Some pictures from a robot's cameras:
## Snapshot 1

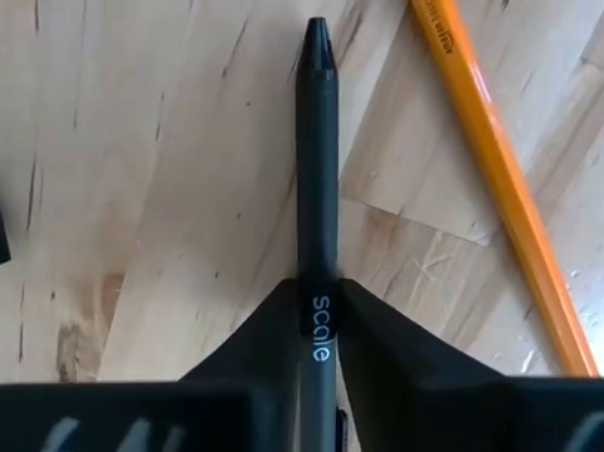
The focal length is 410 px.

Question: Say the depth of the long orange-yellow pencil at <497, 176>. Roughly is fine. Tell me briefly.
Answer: About 10 cm from the camera.

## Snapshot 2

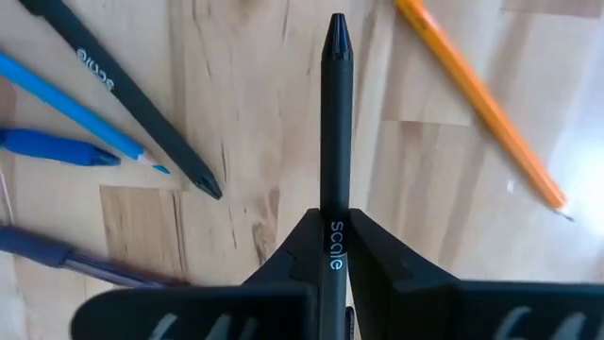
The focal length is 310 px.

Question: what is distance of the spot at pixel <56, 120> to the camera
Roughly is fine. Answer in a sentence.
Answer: Its depth is about 14 cm.

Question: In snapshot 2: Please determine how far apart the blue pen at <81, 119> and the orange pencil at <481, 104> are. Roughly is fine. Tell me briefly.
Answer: Looks like 18 cm.

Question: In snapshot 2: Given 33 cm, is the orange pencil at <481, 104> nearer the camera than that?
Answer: Yes

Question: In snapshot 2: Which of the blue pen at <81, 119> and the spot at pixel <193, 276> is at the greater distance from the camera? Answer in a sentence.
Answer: That's the spot at pixel <193, 276>.

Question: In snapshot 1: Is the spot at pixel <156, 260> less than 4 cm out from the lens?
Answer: No

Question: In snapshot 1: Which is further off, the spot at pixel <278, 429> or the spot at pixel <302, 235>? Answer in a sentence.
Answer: The spot at pixel <302, 235> is more distant.

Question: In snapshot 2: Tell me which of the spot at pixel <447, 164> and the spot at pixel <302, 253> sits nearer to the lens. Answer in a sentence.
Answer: I'd say the spot at pixel <302, 253>.

